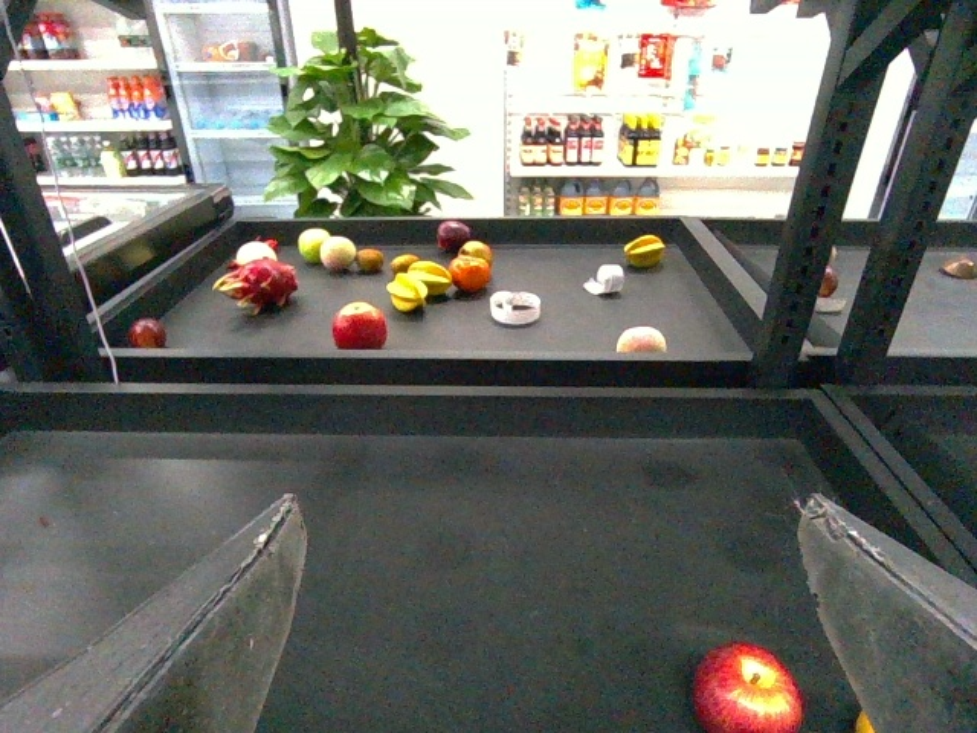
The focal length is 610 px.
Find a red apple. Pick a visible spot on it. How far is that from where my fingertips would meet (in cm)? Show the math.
Where the fingertips would meet: at (537, 510), depth ≈ 10.0 cm
Red apple: at (747, 692), depth ≈ 46.6 cm
Forward = object depth - fingertip depth = 46.6 - 10.0 = 36.6 cm
Right of the fingertips ≈ 19.2 cm
Down from the fingertips ≈ 22.4 cm
Distance = √(forward² + right² + down²) = √(36.6² + 19.2² + 22.4²) = 47.0 cm
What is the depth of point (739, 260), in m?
1.332
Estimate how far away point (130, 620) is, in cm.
7.0
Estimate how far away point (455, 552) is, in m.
0.672
